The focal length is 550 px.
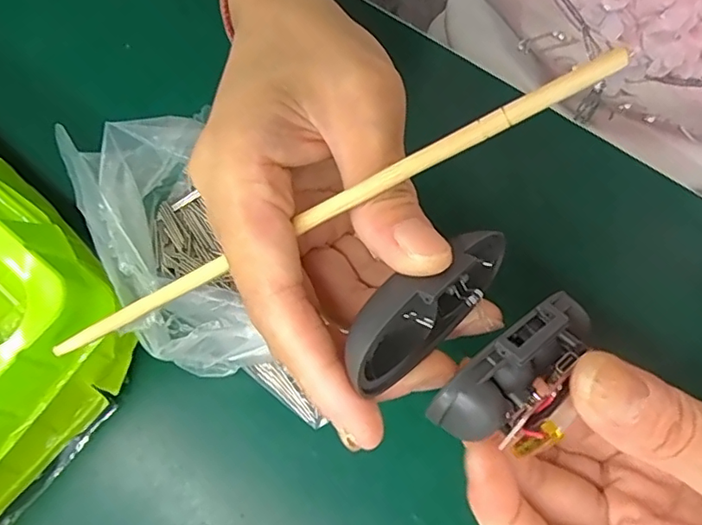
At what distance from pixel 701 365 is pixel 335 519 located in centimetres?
42.2

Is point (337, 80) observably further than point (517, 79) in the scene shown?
No

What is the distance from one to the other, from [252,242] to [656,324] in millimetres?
251

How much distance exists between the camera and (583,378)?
13.2cm

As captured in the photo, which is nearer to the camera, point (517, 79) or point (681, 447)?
point (681, 447)

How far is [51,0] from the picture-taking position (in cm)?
63.7

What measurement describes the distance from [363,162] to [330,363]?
5.6 centimetres

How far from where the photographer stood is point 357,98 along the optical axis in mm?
151

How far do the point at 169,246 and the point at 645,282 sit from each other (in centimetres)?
25.5

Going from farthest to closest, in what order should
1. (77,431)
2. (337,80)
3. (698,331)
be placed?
(698,331) > (77,431) > (337,80)

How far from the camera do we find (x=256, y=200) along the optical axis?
0.475 feet

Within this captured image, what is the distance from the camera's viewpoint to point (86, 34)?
718mm

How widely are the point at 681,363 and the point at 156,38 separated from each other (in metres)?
0.82

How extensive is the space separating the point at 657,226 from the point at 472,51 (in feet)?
0.56

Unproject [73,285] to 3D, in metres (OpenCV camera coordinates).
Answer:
(-0.099, 0.008, 0.196)

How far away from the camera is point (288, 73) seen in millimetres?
157

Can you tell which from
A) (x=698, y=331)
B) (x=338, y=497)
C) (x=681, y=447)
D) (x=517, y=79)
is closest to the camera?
(x=681, y=447)

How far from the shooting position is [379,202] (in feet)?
0.49

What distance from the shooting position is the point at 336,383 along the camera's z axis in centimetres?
13.7

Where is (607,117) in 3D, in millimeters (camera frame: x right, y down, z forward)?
(151, -85, 323)

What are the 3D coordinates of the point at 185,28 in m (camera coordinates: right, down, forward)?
(-0.263, -0.371, 0.869)

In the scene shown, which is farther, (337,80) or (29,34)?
(29,34)

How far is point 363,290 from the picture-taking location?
0.18 m
